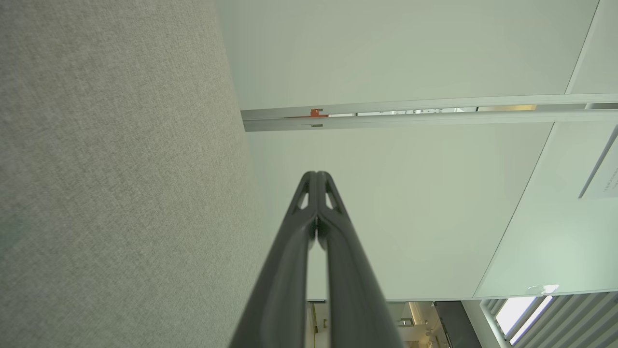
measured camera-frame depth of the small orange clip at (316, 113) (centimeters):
72.8
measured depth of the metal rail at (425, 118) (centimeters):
73.5
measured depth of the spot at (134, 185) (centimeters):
17.6
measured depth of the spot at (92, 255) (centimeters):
14.2
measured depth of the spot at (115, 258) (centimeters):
15.7
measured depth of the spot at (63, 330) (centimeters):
12.3
